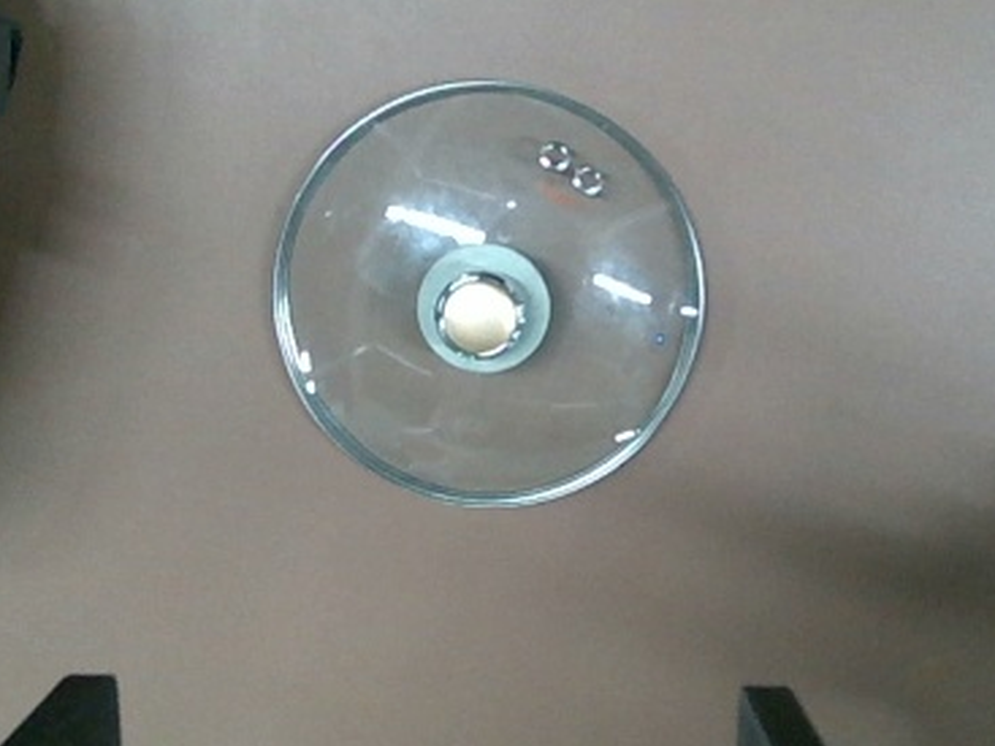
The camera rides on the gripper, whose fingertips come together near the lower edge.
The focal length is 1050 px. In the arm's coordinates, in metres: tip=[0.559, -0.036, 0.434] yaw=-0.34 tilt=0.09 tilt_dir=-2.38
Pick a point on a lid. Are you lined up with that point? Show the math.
Lid: at (492, 286)
Where the gripper would land: (508, 337)
Offset right in the image ≈ -0.008 m
Offset up in the image ≈ 0.027 m
Image right, in the arm's axes = (cos(yaw), sin(yaw)) = (cos(-0.34), sin(-0.34)) = (0.943, -0.333)
Image up, in the arm's axes = (-sin(yaw), cos(yaw)) = (0.333, 0.943)
Move = offset right × image right + offset up × image up = -0.008 × (0.943, -0.333) + 0.027 × (0.333, 0.943) = (0.001, 0.028) m
New position = tip + move = (0.559, -0.036) + (0.001, 0.028) = (0.560, -0.008) m
Length of the move = √(0.001² + 0.028²) = 0.028 m
Lined up (within 0.02 m)? 0.028 ≥ 0.02, so no
